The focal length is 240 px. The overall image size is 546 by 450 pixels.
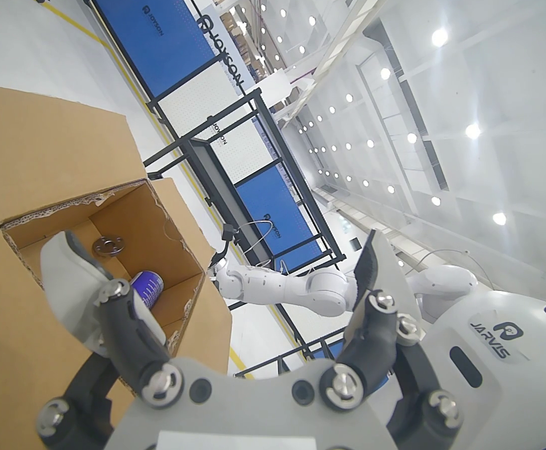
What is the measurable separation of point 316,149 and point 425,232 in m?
3.464

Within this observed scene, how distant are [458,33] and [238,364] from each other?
5.526 meters

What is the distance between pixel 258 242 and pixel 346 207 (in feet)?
19.653

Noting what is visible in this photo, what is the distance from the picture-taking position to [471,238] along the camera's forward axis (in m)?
5.311

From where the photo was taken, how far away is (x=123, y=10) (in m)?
2.467

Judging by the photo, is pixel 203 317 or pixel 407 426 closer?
pixel 407 426

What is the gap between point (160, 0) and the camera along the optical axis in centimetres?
244.9

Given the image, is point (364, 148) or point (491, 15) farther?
point (364, 148)

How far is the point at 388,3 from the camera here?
4119 mm

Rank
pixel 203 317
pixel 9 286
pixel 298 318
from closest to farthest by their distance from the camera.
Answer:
1. pixel 9 286
2. pixel 203 317
3. pixel 298 318

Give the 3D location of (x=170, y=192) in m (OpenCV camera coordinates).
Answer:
(-0.233, -0.073, 0.527)

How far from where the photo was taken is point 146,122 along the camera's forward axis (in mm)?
2479

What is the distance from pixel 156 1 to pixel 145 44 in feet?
1.594

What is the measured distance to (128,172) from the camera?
1.242ft

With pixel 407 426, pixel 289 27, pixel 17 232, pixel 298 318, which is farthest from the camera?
pixel 289 27

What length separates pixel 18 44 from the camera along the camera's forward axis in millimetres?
1191

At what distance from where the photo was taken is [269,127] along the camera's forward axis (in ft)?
3.050

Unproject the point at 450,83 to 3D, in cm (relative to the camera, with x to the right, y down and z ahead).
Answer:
(307.4, -243.6, 414.2)

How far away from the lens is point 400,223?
22.347 ft

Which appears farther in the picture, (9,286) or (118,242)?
(118,242)

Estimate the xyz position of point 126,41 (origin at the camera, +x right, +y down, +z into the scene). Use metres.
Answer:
(-1.716, -2.167, 2.560)

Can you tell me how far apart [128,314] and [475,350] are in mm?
468

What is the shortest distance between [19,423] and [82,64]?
8.725 ft
